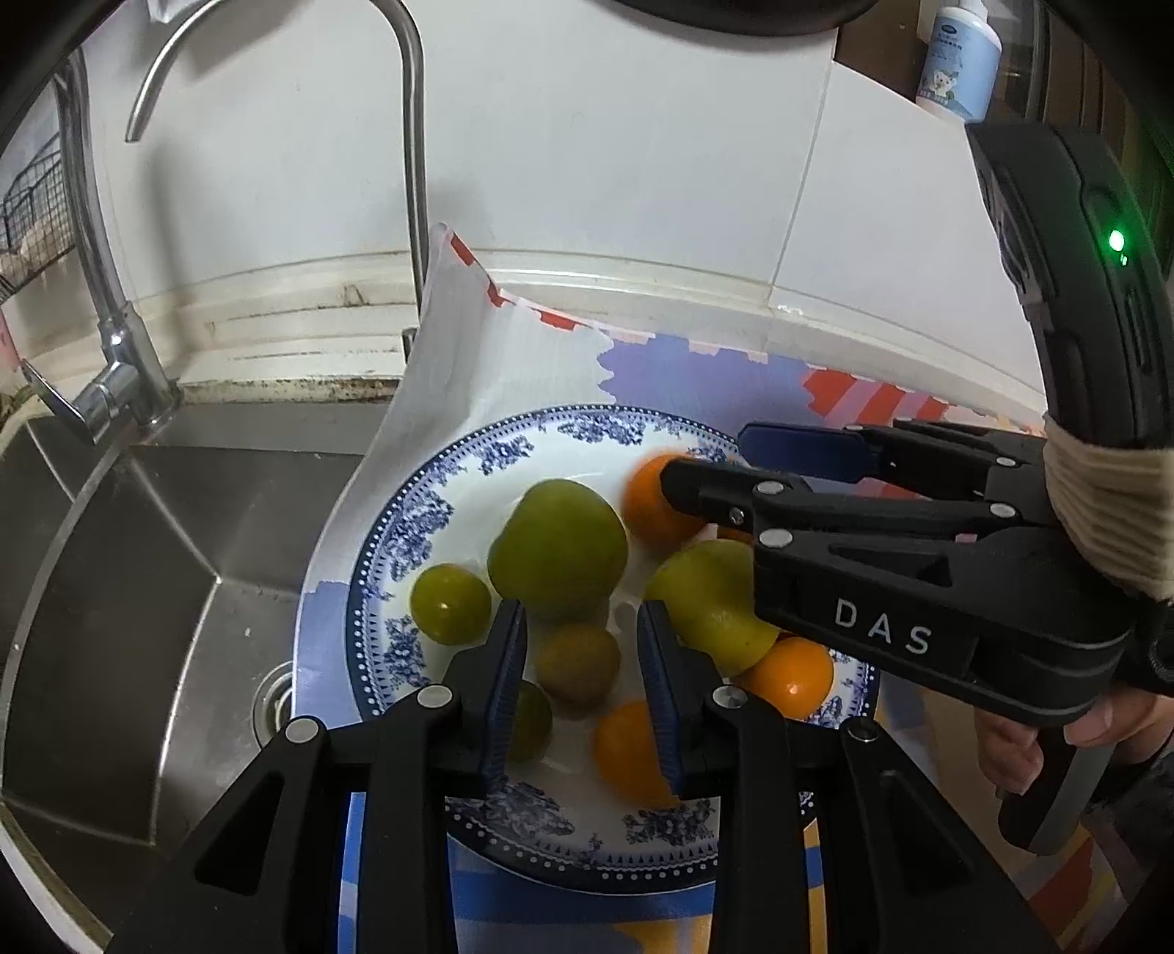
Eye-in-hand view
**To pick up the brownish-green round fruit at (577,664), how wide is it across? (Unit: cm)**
3

